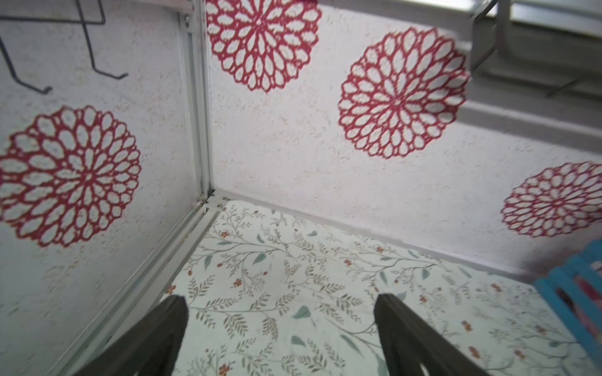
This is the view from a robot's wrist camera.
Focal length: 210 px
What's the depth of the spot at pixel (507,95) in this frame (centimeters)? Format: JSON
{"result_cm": 34.6}
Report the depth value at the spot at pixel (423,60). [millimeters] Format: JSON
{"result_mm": 353}
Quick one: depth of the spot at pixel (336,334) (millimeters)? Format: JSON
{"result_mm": 332}
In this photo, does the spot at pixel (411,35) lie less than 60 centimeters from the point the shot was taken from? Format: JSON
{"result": true}
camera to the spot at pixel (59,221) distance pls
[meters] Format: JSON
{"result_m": 0.251}
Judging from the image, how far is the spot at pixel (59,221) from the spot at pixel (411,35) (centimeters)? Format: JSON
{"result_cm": 55.1}
